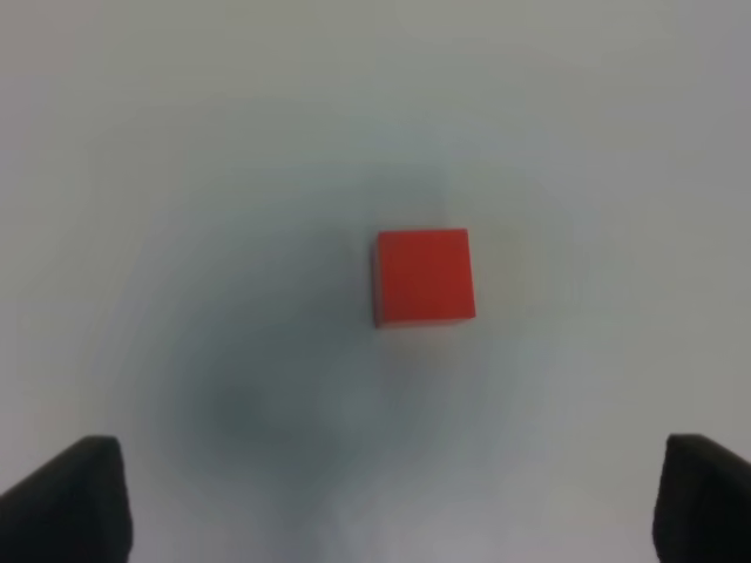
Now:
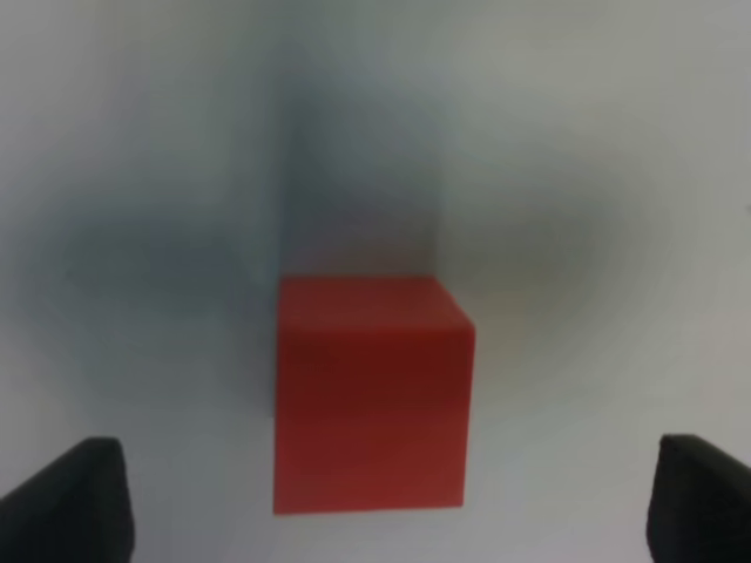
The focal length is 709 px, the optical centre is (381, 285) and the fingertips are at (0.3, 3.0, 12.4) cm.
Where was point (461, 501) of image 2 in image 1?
[475, 313]
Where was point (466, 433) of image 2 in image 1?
[470, 278]
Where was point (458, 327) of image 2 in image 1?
[458, 229]
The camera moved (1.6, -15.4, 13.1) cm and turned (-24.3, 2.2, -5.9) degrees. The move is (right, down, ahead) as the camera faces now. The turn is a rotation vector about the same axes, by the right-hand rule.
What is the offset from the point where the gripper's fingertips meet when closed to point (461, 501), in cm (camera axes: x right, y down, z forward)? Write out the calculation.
Same point in image 1: (475, 313)
Lens distortion: small
Corrected for the turn = (475, 313) rotated by (24.3, -2.2, 5.9) degrees = (466, 8)
Shift in y = 8 - 501 = -493 px
Pixels from centre = 8 - 285 = -277 px
Depth = (focal length · move down - pixels from centre · move ahead) / shift = (709 · (-15.4) - (-277) · 13.1) / (-493) = (-10918.6 - (-3628.7)) / (-493) = -7289.9 / (-493) = 14.8 cm
Right of the camera = (x - centre x) · depth / focal length = (461 - 381) · 14.8 / 709 = 1.7 cm
Down from the camera = (y - centre y) · depth / focal length = (501 - 285) · 14.8 / 709 = 4.5 cm
From the fingertips = (right, down, depth) - fingertips = (1.7, 4.5, 14.8) - (0.3, 3.0, 12.4) = (1.4, 1.5, 2.4) cm
Would closing now pinch that exact spot? no
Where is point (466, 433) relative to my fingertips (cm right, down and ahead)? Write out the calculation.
Same point in image 1: (470, 278)
Lens distortion: small
Corrected for the turn = (470, 278) rotated by (24.3, -2.2, 5.9) degrees = (466, -33)
Shift in y = -33 - 433 = -466 px
Pixels from centre = -33 - 285 = -318 px
Depth = (focal length · move down - pixels from centre · move ahead) / shift = (709 · (-15.4) - (-318) · 13.1) / (-466) = (-10918.6 - (-4165.8)) / (-466) = -6752.8 / (-466) = 14.5 cm
Right of the camera = (x - centre x) · depth / focal length = (466 - 381) · 14.5 / 709 = 1.7 cm
Down from the camera = (y - centre y) · depth / focal length = (433 - 285) · 14.5 / 709 = 3.0 cm
From the fingertips = (right, down, depth) - fingertips = (1.7, 3.0, 14.5) - (0.3, 3.0, 12.4) = (1.4, 0.0, 2.1) cm
Would closing now pinch that exact spot? no
